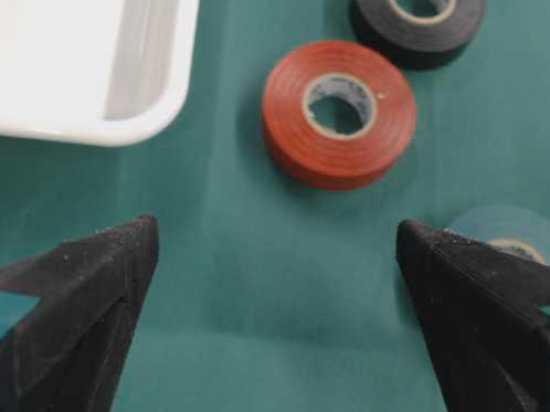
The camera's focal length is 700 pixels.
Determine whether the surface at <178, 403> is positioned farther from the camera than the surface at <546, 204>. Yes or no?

No.

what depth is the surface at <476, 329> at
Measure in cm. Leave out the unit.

12.4

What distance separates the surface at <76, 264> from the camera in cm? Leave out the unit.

12.1

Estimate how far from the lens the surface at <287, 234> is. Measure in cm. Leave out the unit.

32.0

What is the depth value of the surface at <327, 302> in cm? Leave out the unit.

31.1

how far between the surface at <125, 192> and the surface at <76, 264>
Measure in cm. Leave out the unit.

20.0

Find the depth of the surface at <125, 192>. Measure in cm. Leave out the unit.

31.8

